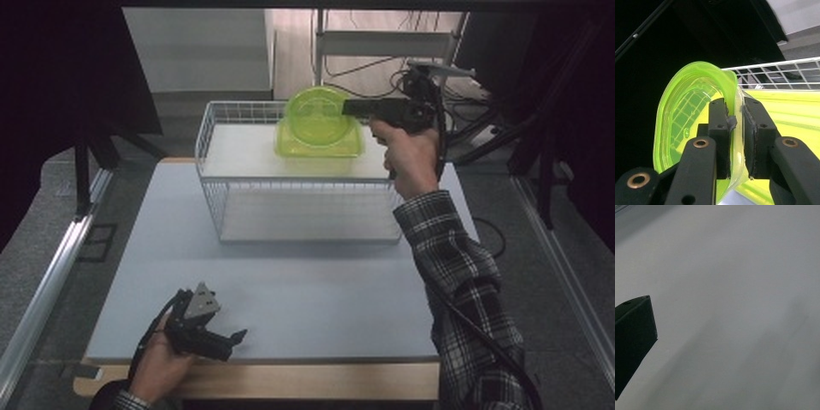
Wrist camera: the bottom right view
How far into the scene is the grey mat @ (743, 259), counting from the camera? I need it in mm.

Somewhere near 153 mm.

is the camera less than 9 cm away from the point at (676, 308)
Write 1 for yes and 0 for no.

0

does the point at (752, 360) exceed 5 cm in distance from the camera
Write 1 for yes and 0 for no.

1

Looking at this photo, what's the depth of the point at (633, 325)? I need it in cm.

Roughly 7.7 cm from the viewpoint.

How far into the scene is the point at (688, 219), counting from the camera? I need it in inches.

Approximately 7.1 in.

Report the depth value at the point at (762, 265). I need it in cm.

14.9 cm from the camera.

